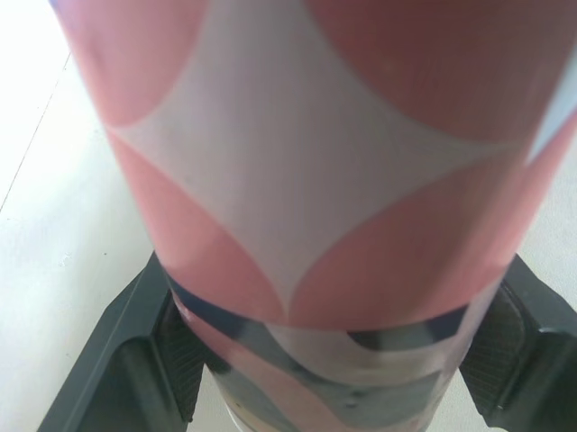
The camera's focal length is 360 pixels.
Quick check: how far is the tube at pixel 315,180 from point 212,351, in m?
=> 0.037 meters.
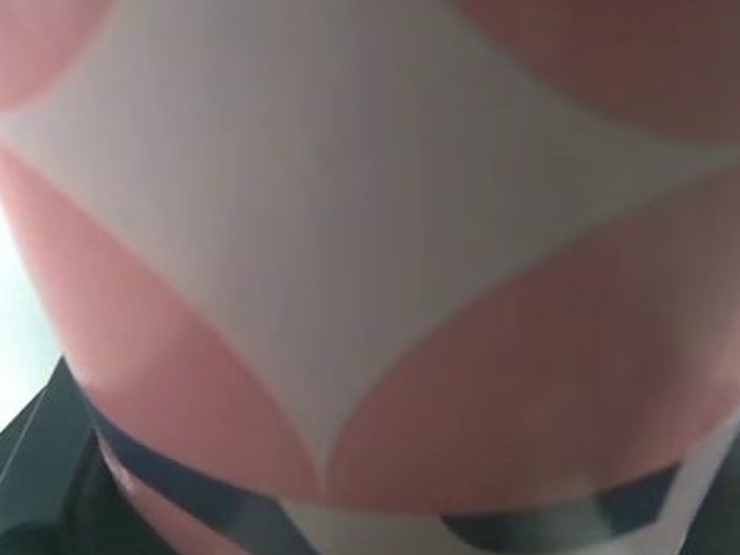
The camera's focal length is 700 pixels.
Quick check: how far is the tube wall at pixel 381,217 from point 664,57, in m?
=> 0.018 meters.
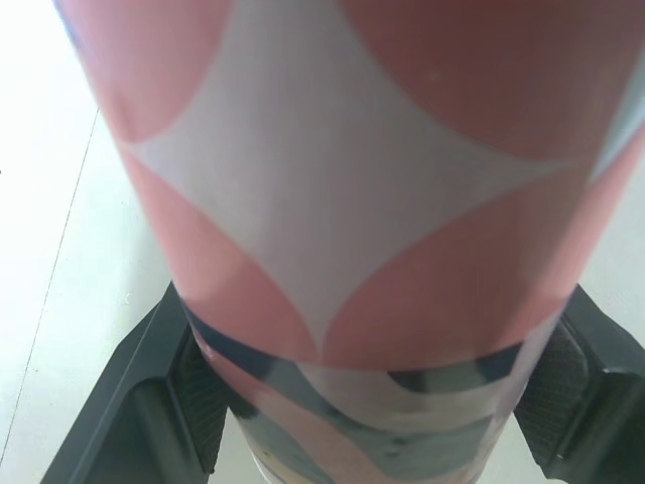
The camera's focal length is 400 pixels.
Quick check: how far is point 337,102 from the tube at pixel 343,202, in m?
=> 0.011 meters.
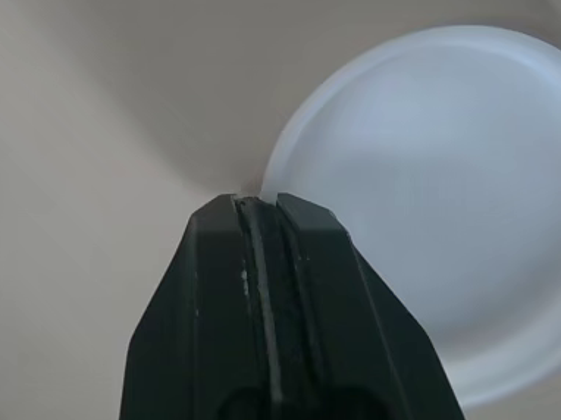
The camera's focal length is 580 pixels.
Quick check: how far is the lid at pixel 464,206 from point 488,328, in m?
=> 0.023 meters.
